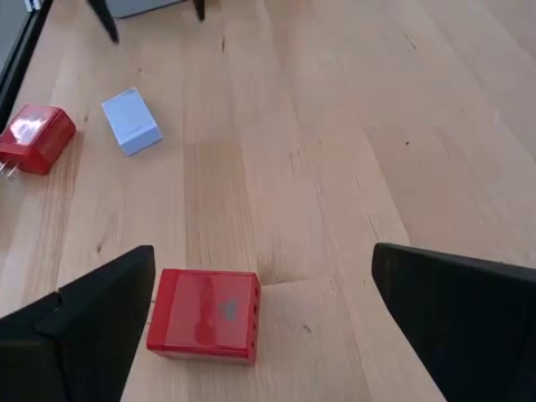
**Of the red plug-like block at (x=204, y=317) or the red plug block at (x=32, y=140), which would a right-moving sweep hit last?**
the red plug-like block

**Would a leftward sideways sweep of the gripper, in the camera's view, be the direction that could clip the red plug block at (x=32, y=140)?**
yes

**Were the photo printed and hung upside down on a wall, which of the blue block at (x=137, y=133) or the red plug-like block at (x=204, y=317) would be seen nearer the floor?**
the blue block

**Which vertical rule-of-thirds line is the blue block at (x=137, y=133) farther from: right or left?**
right

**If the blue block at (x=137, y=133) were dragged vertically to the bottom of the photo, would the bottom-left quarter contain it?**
yes

